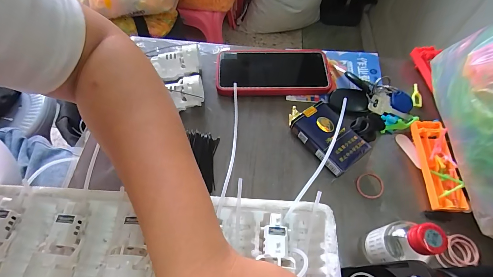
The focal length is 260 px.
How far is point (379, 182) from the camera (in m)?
0.309
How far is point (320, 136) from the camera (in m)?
0.311
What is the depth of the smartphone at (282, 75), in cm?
38.0
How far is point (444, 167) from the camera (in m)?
0.300
